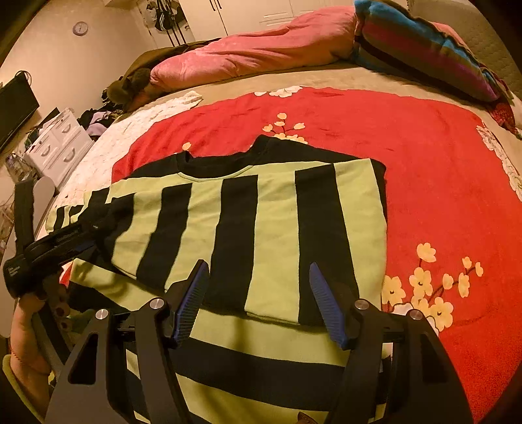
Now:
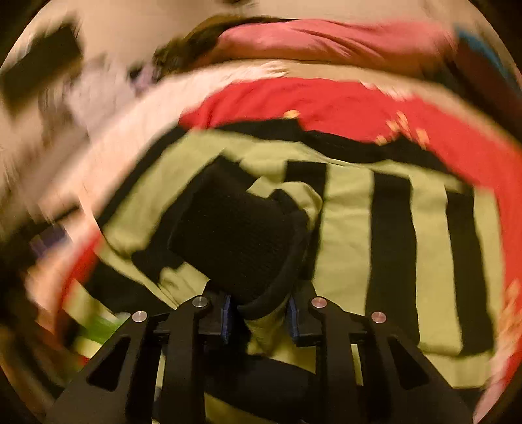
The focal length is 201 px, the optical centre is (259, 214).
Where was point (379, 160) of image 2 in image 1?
[240, 168]
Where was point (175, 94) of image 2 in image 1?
[116, 142]
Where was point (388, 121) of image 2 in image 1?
[265, 125]
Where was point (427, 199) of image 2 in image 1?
[277, 187]
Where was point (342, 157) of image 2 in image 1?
[208, 175]
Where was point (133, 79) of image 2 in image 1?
[86, 127]
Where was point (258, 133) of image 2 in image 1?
[157, 172]
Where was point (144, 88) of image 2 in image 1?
[95, 137]
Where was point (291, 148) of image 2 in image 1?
[177, 178]
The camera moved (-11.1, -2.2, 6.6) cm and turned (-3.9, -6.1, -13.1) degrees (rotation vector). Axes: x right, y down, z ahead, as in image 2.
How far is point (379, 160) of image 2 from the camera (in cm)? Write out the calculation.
In image 1: (240, 168)
Lens distortion: too large to triangulate
Depth by eye ≈ 18.1 cm
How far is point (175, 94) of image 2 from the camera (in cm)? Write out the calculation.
In image 1: (116, 142)
Lens distortion: too large to triangulate
Depth by eye ≈ 50.6 cm
